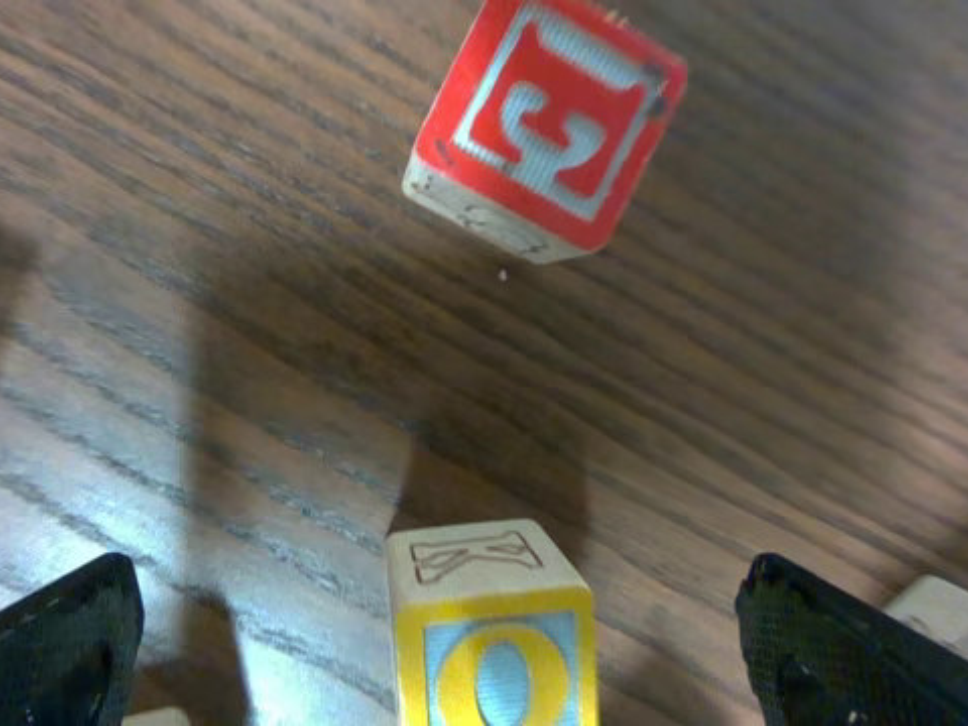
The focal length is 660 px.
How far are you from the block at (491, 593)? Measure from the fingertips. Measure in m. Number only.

0.01

